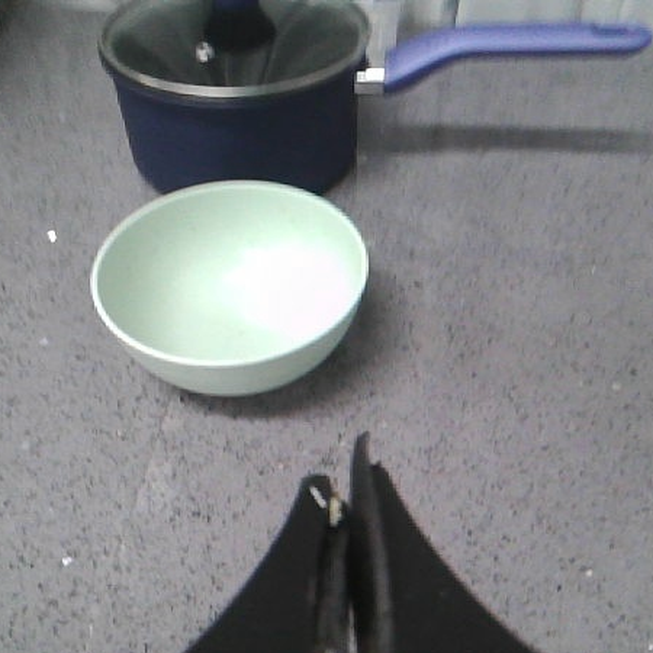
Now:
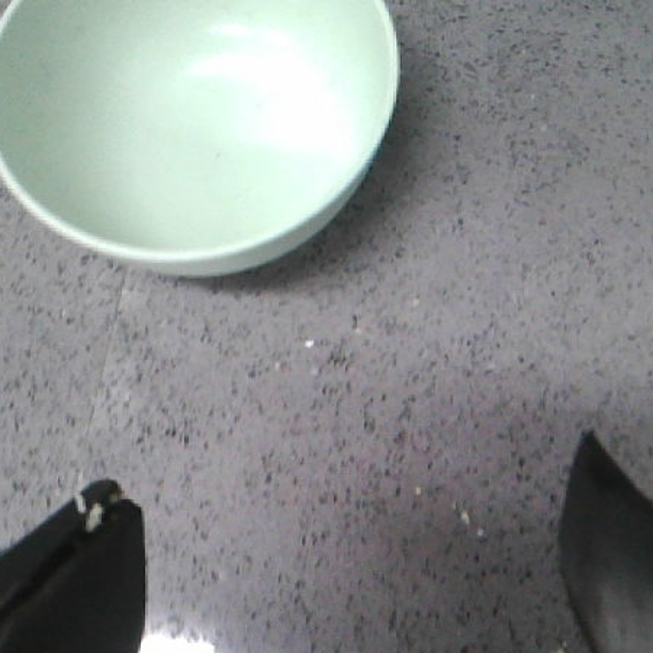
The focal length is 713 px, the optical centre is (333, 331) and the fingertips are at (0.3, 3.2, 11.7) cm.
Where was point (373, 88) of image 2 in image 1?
[351, 267]
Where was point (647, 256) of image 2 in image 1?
[551, 396]
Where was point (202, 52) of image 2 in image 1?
[231, 269]
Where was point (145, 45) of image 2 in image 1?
[195, 263]
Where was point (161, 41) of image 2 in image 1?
[206, 261]
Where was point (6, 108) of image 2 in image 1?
[106, 286]
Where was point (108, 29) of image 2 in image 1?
[172, 252]
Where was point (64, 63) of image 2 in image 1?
[141, 270]
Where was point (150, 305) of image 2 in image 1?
[185, 427]
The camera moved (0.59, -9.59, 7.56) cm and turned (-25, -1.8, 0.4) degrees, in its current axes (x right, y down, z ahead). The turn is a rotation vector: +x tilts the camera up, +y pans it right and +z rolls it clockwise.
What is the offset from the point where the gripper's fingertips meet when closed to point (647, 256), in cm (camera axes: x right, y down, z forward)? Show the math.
Match in image 1: (551, 396)
Lens distortion: small
Without the rotation = (551, 396) rotated by (25, 1.8, -0.4) degrees = (589, 72)
Disparity in y = 72 − 256 = -184 px
Pixels from centre = 72 − 331 = -259 px
Depth = (focal length × move down − pixels from centre × move ahead) ÷ disparity = (713 × (-9.59) − (-259) × 7.56) ÷ (-184) = (-6837.67 − (-1958.04)) ÷ (-184) = -4879.63 ÷ (-184) = 26.5 cm
Right of the camera = (x − centre x) × depth ÷ focal length = (647 − 333) × 26.5 ÷ 713 = 11.7 cm
Down from the camera = (y − centre y) × depth ÷ focal length = (256 − 331) × 26.5 ÷ 713 = -2.8 cm
Offset = (right, down, depth) − fingertips = (11.7, -2.8, 26.5) − (0.3, 3.2, 11.7) = (11.4, -6.0, 14.8) cm
Would the fingertips close on that exact spot? no
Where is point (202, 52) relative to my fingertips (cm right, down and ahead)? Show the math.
Match in image 1: (231, 269)
Lens distortion: small
Without the rotation = (231, 269) rotated by (25, 1.8, -0.4) degrees = (239, -78)
Disparity in y = -78 − 52 = -130 px
Pixels from centre = -78 − 331 = -409 px
Depth = (focal length × move down − pixels from centre × move ahead) ÷ disparity = (713 × (-9.59) − (-409) × 7.56) ÷ (-130) = (-6837.67 − (-3092.04)) ÷ (-130) = -3745.63 ÷ (-130) = 28.8 cm
Right of the camera = (x − centre x) × depth ÷ focal length = (202 − 333) × 28.8 ÷ 713 = -5.3 cm
Down from the camera = (y − centre y) × depth ÷ focal length = (52 − 331) × 28.8 ÷ 713 = -11.3 cm
Offset = (right, down, depth) − fingertips = (-5.3, -11.3, 28.8) − (0.3, 3.2, 11.7) = (-5.6, -14.5, 17.1) cm
Would the fingertips close on that exact spot? no
